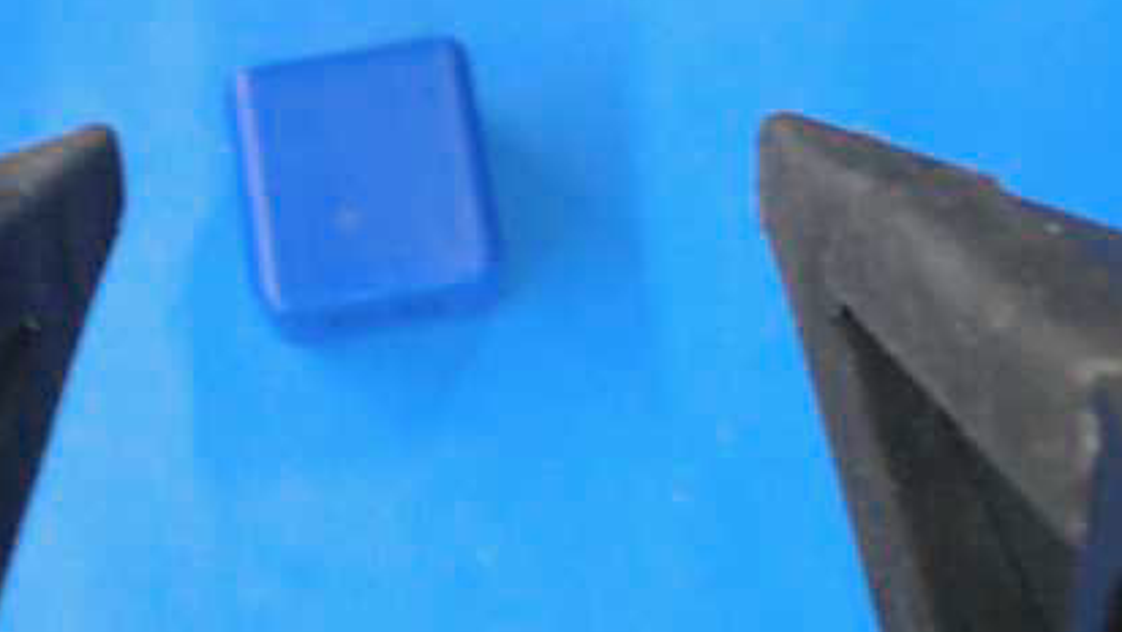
**Looking at the blue block @ [374, 222], how wide is it?
1. 2cm
2. 4cm
3. 6cm
4. 10cm**
2.

**How far is the blue block @ [374, 222] from where the picture was taken?
1. 28cm
2. 20cm**
1.

